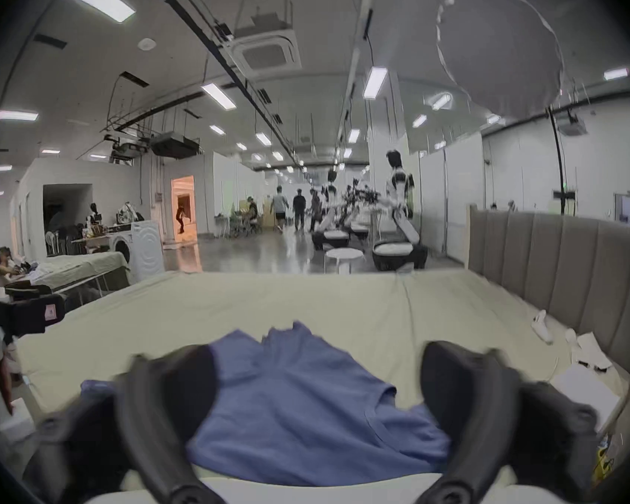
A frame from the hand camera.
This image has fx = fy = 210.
The distance between the lens and the spot at <214, 120> is 7.25 metres.
The spot at <255, 158> lies at a distance from the spot at <264, 139> of about 1.28 metres.
When the spot at <255, 158> and the spot at <170, 134> are compared by distance to the camera, the closer is the spot at <170, 134>.
The distance separating the spot at <170, 134> and the spot at <431, 230> is roughly 7.42 metres.
In the real scene, the spot at <217, 338> and the spot at <214, 120> are separated by 9.75 metres, point to point.
The camera sees the spot at <431, 230> at a depth of 3.60 metres.
The camera's distance to the spot at <264, 139> comes out to 7.12 metres.
